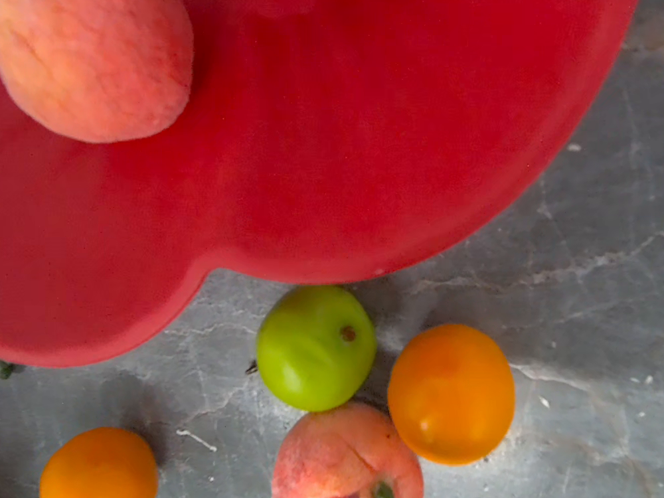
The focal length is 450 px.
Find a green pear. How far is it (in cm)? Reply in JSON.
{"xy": [317, 349], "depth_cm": 10.8}
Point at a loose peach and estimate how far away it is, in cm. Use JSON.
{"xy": [344, 475], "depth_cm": 11.0}
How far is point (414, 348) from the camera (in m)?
0.112
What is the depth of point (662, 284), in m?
0.115
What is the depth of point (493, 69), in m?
0.074
